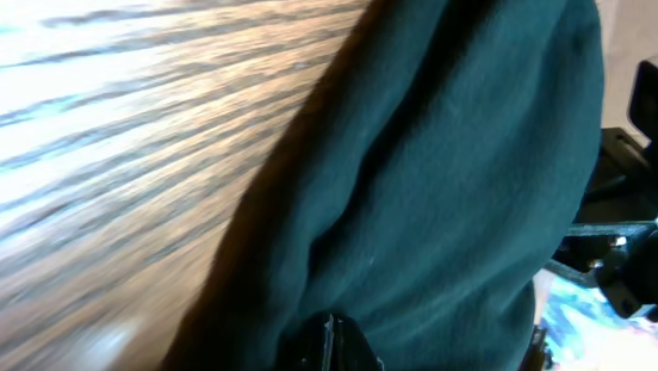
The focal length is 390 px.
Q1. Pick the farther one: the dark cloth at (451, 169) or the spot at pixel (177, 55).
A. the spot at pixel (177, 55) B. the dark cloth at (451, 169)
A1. B. the dark cloth at (451, 169)

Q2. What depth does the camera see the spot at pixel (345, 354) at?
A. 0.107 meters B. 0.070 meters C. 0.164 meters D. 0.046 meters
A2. B. 0.070 meters

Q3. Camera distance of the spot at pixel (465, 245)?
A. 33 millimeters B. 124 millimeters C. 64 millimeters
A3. B. 124 millimeters

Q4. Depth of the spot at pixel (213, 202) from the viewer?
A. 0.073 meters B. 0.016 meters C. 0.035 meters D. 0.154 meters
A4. A. 0.073 meters

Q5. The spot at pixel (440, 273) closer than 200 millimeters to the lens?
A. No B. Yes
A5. B. Yes

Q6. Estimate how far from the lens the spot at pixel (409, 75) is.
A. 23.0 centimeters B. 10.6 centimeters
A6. B. 10.6 centimeters

